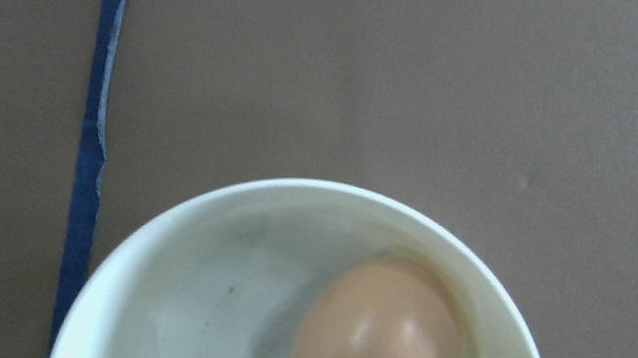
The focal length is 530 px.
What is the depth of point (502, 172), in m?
0.174
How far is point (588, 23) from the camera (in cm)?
17.5
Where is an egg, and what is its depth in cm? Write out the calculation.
Location: (372, 330)
Endpoints: (300, 330), (457, 330)
Span in pixels = 457 - 300 = 157 px
Actual span: about 4.4 cm
Distance from the camera = focal length * actual span / span in pixels = 530 * 4.4 / 157 = 14.9 cm
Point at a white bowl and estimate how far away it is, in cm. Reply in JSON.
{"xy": [137, 268], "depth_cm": 15.3}
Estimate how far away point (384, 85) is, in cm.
17.7
